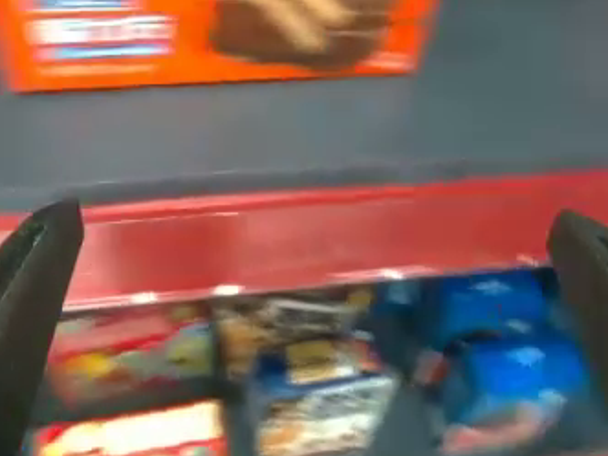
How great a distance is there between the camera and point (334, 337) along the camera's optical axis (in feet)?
1.597

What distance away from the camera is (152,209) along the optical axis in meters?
0.217

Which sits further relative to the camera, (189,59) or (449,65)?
(449,65)

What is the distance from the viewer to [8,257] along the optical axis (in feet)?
0.326

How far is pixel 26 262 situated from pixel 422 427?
568mm

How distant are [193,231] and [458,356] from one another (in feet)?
1.294

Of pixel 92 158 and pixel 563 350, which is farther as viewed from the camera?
pixel 563 350

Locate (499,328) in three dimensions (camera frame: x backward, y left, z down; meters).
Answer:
(-0.557, -0.179, 0.093)

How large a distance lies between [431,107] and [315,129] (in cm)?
5.4

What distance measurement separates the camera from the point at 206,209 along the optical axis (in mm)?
222

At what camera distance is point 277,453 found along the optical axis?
1.717 feet

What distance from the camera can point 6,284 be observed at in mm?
96

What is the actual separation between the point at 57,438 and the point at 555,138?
0.433 m

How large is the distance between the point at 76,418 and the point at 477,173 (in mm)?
491

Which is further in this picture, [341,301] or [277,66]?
[341,301]

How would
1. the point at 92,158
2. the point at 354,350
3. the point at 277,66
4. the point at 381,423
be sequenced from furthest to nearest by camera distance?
the point at 381,423 > the point at 354,350 > the point at 277,66 > the point at 92,158

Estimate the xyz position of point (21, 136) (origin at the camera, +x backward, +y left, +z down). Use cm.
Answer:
(-23.0, 11.2, -3.6)

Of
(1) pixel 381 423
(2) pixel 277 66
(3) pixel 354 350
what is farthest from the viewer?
(1) pixel 381 423

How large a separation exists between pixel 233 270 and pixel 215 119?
0.208 feet

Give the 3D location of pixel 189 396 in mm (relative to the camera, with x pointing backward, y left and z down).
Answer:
(-604, 119, 175)

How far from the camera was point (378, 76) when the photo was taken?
28.0cm

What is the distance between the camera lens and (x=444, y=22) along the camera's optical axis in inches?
12.55

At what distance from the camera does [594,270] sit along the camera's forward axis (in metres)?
0.111
